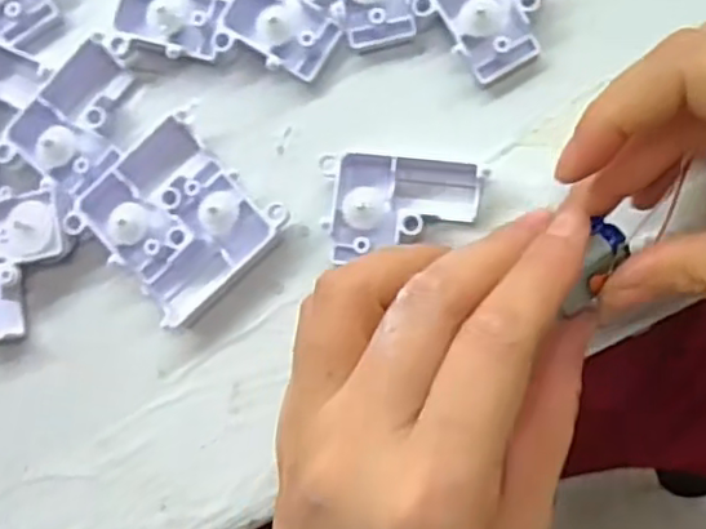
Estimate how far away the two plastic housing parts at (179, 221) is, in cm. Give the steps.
Endpoints: (122, 153), (238, 277)
True size ≈ 5.5 cm
Size in pixels = √((238 - 122)² + (277 - 153)²) = 170 px
Focal length ≈ 820 px
Depth = focal length × true size / size in pixels = 820 × 5.5 / 170 = 26.5 cm
